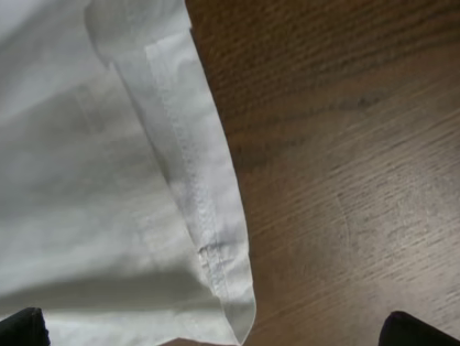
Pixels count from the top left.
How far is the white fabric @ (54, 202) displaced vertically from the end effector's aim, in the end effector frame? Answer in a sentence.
Moving 0.4 cm up aligns it.

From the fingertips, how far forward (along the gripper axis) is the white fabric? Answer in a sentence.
That'd be 6.8 cm.

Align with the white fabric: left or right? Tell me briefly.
Left, I think.

